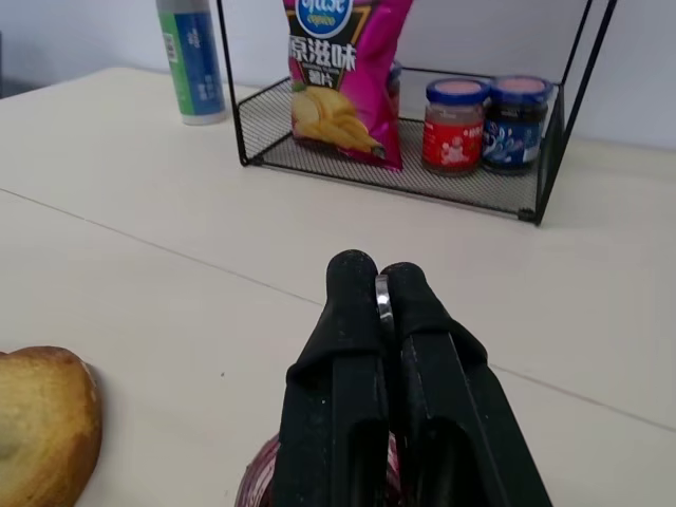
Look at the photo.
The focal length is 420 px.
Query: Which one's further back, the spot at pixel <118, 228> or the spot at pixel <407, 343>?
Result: The spot at pixel <118, 228>.
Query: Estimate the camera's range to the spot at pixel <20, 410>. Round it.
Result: About 19 cm.
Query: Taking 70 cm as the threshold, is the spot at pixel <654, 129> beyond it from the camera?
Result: No.
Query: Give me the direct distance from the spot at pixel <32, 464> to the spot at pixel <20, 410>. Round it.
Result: About 3 cm.
